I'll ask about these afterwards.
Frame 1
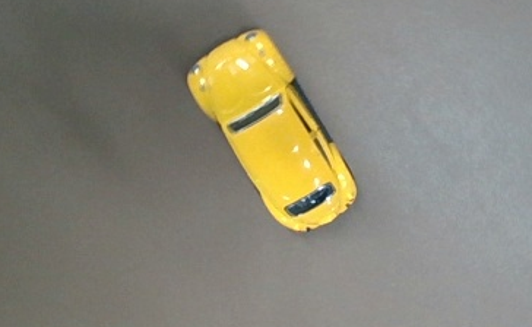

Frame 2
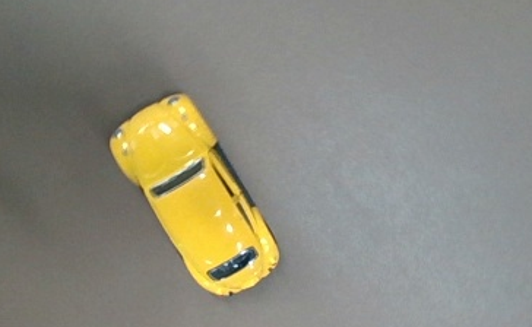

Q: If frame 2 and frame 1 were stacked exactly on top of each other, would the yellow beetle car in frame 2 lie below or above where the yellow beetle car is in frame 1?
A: below
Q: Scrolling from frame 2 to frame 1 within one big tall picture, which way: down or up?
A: down
